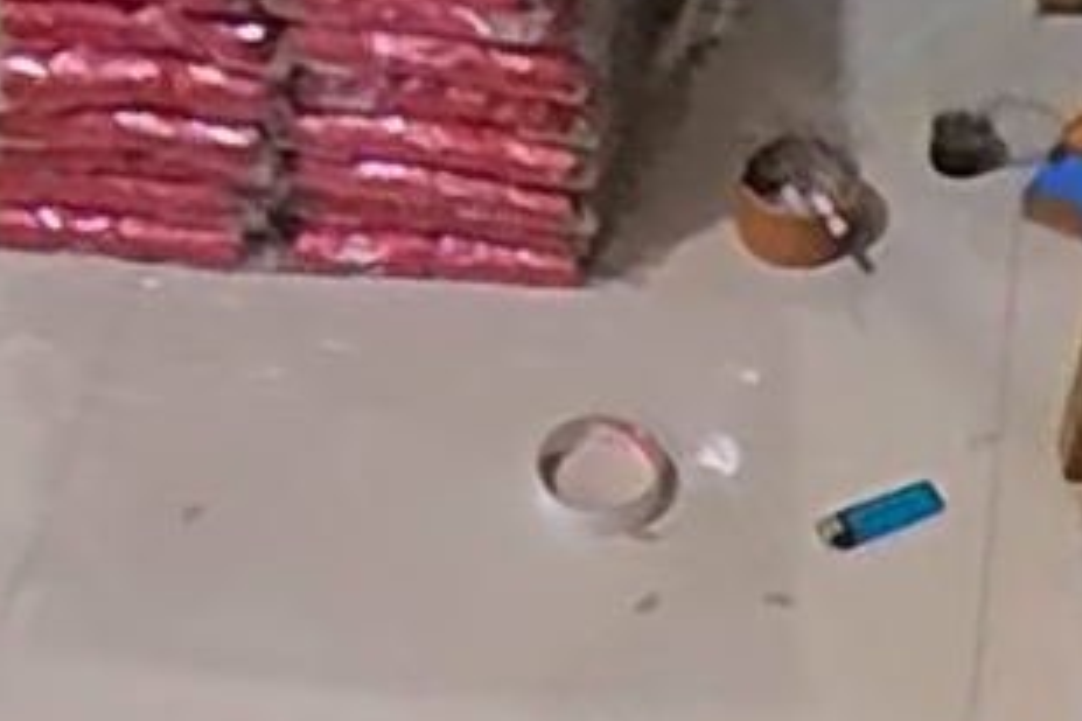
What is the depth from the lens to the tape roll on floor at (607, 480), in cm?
148.1
